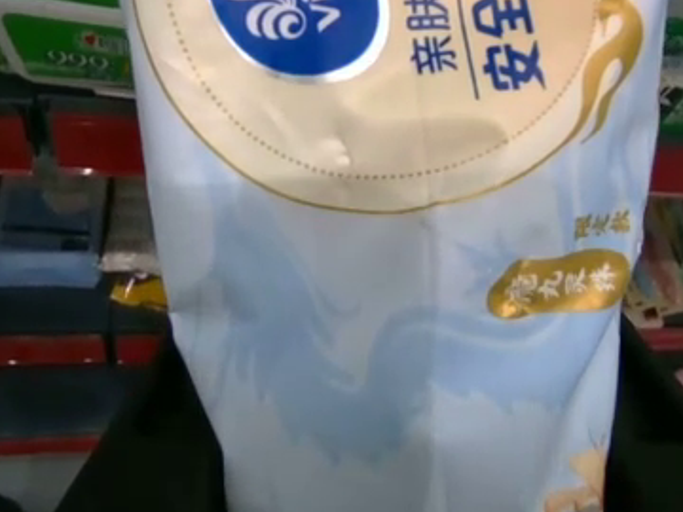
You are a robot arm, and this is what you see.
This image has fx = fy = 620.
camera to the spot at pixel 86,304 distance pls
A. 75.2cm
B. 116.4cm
A.

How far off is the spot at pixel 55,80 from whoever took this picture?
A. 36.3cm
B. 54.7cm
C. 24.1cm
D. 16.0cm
A.

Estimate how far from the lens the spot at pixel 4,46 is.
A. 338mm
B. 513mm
A.

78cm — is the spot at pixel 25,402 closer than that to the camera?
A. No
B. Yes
A.

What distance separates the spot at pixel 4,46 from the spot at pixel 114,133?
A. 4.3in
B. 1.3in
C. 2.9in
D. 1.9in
C.

